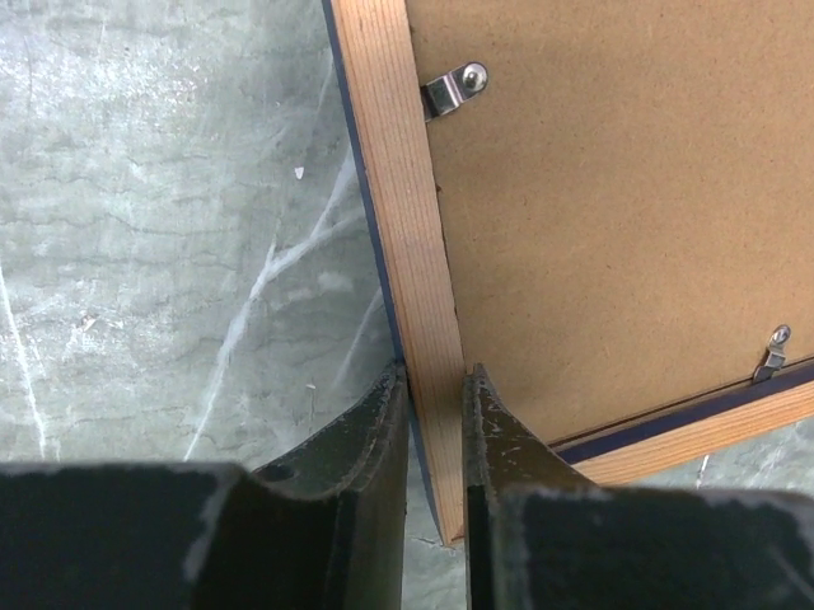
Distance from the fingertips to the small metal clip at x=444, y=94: 7 cm.
